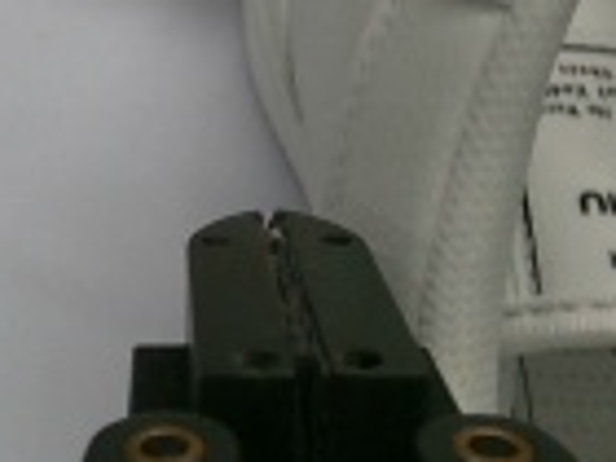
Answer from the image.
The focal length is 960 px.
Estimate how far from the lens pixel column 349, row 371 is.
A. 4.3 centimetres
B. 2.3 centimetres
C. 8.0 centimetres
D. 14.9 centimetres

C.

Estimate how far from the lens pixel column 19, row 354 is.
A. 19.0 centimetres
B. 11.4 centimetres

A.

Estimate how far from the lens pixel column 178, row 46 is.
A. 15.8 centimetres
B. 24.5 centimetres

B.

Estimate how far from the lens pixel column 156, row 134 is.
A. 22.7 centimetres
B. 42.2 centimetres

A.

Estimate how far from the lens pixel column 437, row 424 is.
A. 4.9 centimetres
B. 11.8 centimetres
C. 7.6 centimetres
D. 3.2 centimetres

C.

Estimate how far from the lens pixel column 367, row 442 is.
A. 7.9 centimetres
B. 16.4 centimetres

A.

